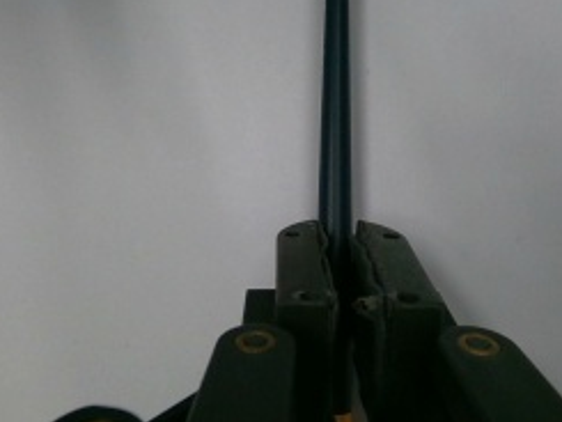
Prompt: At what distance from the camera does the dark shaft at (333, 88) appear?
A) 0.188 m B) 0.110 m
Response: B) 0.110 m

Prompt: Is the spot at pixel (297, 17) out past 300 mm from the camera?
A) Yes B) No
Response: B) No

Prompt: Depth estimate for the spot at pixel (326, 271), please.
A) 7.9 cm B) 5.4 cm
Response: A) 7.9 cm

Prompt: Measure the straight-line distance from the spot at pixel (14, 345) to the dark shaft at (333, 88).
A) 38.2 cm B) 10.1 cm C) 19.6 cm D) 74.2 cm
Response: B) 10.1 cm

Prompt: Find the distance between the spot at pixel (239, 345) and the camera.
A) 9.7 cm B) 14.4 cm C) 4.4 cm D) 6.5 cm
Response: D) 6.5 cm

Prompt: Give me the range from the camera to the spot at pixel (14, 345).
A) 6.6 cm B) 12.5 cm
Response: B) 12.5 cm

